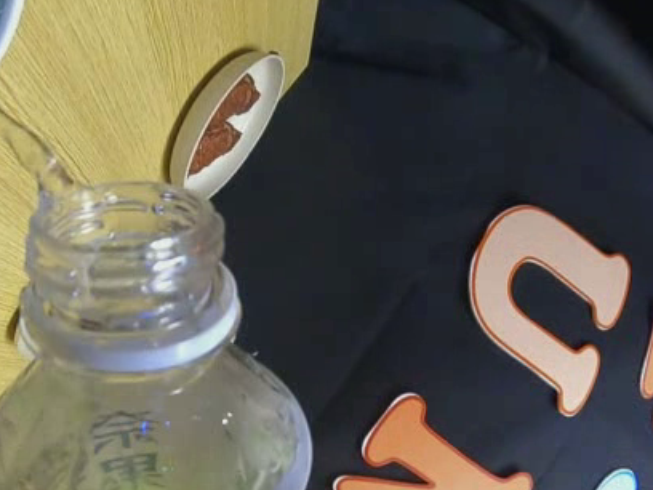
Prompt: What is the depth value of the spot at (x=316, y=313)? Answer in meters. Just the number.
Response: 0.687

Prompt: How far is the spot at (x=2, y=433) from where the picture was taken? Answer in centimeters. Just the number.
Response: 7.1

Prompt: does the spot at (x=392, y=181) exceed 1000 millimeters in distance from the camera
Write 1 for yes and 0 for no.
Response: 0

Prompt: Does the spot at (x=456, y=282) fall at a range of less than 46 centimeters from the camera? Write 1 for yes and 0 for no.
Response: 0

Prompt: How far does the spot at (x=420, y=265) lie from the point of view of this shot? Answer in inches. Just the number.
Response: 29.3

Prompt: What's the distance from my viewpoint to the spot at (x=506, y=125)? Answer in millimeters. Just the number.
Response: 882

